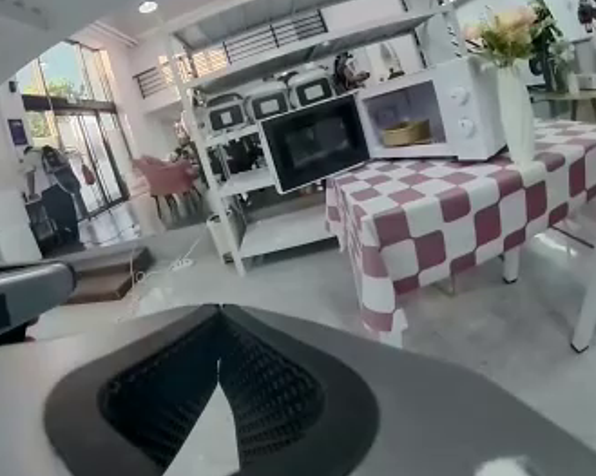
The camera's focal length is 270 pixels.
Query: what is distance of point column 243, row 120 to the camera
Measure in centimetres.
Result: ~170.4 centimetres.
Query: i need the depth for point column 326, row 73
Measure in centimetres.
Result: ~164.4 centimetres.
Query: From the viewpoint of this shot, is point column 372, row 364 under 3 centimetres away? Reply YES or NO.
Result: NO.
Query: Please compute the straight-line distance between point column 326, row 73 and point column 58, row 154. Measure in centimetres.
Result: ~422.7 centimetres.
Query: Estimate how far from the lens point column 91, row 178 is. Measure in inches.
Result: ~162.0 inches.
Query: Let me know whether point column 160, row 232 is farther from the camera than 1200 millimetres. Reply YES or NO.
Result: YES.
